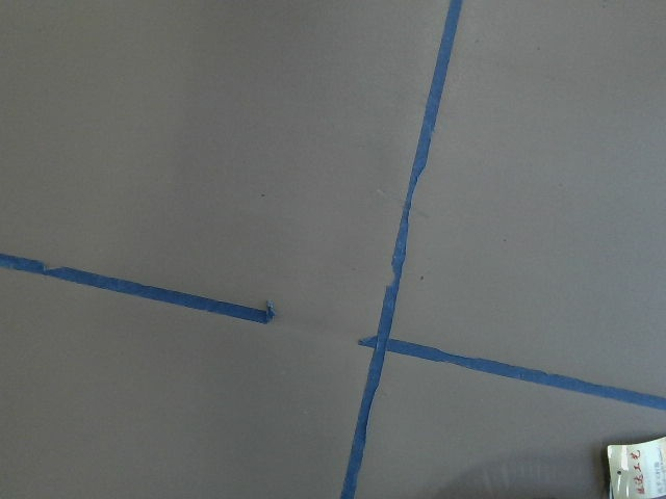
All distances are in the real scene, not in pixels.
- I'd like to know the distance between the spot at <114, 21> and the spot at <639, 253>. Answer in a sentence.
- distance from the spot at <114, 21> to the spot at <639, 253> is roughly 464 mm
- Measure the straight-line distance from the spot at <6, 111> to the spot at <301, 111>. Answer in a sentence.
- A string stretched from the spot at <6, 111> to the spot at <301, 111> would measure 234 mm.
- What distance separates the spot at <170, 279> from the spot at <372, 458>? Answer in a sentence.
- The distance separating the spot at <170, 279> and the spot at <372, 458> is roughly 209 mm.
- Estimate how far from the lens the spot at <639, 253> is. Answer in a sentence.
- The z-distance from the camera to the spot at <639, 253> is 389 mm.
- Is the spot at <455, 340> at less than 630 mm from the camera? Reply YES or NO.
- YES.
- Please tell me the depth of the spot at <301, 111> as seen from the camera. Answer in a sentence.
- Seen from the camera, the spot at <301, 111> lies at a depth of 388 mm.
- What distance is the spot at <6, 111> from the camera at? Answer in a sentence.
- The depth at the spot at <6, 111> is 381 mm.
